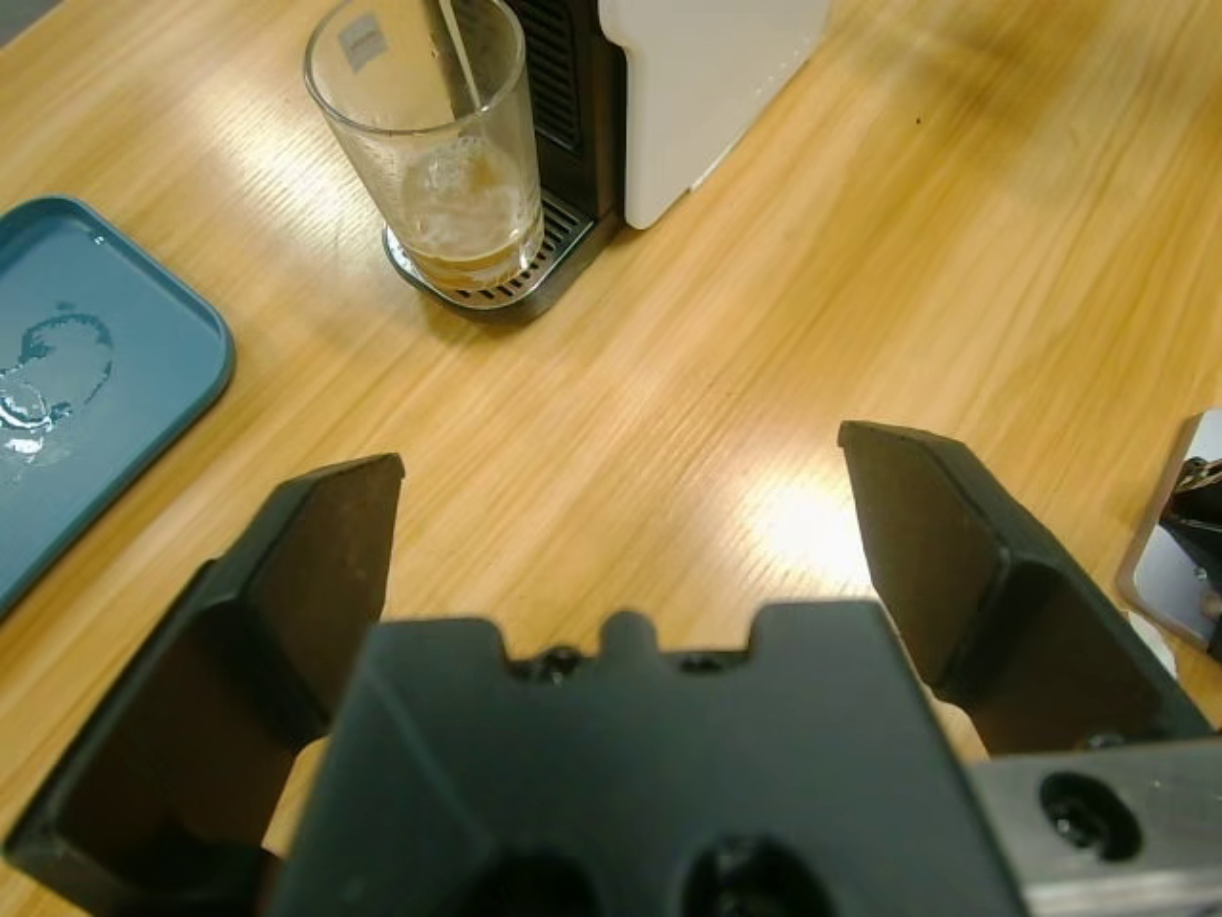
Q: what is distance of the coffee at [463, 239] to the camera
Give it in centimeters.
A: about 22.4 centimeters
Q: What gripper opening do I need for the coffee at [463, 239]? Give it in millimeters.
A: about 54 millimeters
